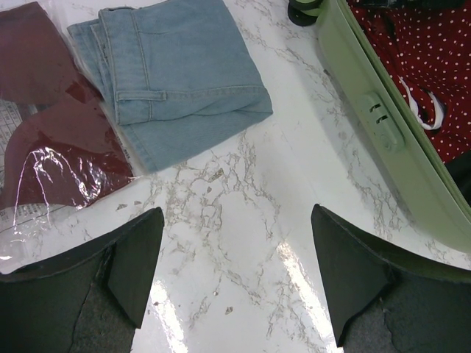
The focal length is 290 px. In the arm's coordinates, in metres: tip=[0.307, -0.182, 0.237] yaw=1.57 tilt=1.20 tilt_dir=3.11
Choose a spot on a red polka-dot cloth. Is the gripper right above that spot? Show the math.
Red polka-dot cloth: pixel (422, 45)
Spot straight below the gripper: (221, 247)
Error right in the image ≈ 0.236 m
Error up in the image ≈ 0.231 m
Image right, in the arm's axes = (cos(yaw), sin(yaw)) = (cos(1.57), sin(1.57)) = (0.001, 1.000)
Image up, in the arm's axes = (-sin(yaw), cos(yaw)) = (-1.000, 0.001)
Move = error right · image right + error up · image up = 0.236 · (0.001, 1.000) + 0.231 · (-1.000, 0.001) = (-0.231, 0.236) m
Target = tip + move = (0.307, -0.182) + (-0.231, 0.236) = (0.076, 0.054) m
Distance to move = √((-0.231)² + 0.236²) = 0.330 m
Lined up (within 0.02 m)? 0.330 ≥ 0.02, so no
